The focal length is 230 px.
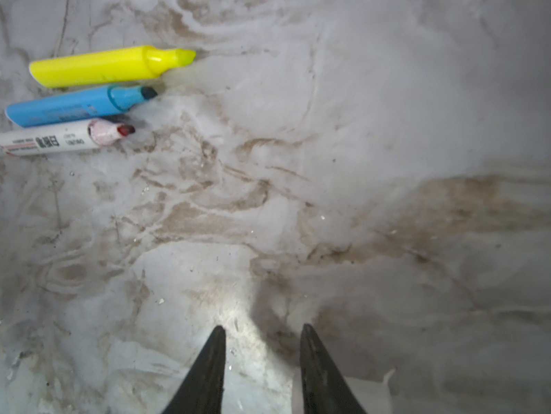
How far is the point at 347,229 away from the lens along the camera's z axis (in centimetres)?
10.0

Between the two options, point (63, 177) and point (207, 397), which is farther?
point (63, 177)

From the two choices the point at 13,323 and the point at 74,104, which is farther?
the point at 13,323

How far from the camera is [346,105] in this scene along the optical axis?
10.1 cm

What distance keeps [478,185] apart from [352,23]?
0.259 ft

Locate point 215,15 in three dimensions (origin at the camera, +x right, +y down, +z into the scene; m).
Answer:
(-0.032, -0.094, 0.121)

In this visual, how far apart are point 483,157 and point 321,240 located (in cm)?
6.5

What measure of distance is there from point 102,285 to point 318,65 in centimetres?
16.6

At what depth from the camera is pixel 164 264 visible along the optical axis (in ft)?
0.41

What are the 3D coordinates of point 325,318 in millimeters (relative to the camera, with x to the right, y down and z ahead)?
(21, 45, 101)

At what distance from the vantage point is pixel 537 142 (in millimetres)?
84

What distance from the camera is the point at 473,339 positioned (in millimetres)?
87

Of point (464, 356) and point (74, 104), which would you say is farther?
point (74, 104)

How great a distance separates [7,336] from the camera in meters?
0.16

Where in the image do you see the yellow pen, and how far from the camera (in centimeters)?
(98, 68), 12.8 centimeters

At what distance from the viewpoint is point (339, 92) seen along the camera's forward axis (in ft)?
0.34

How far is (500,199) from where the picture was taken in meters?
0.09

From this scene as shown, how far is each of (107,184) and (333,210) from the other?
13.5 centimetres
